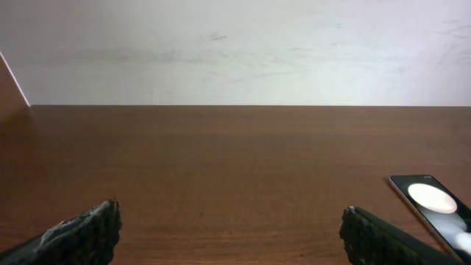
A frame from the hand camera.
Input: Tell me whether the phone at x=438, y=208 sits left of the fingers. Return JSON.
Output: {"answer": false}
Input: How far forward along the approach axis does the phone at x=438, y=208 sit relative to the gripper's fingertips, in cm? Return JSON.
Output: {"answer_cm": 17.4}
